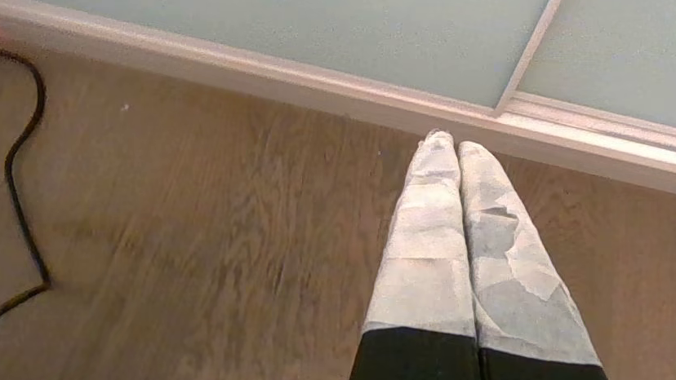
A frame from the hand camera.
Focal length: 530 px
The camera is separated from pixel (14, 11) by 33.1 inches.
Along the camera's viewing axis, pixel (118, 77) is 34.3 inches out.
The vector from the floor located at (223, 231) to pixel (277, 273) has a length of 3.9 inches.
